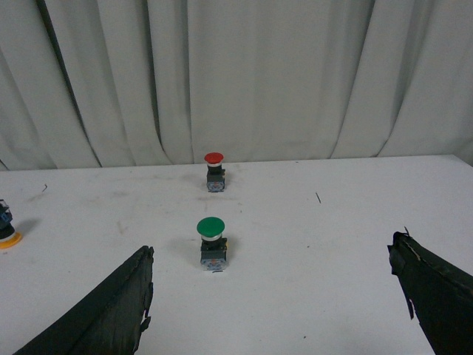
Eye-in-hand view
lateral offset of the larger green-capped button near (211, 242) from the gripper fingers, in centimetres? Round it.
left by 4
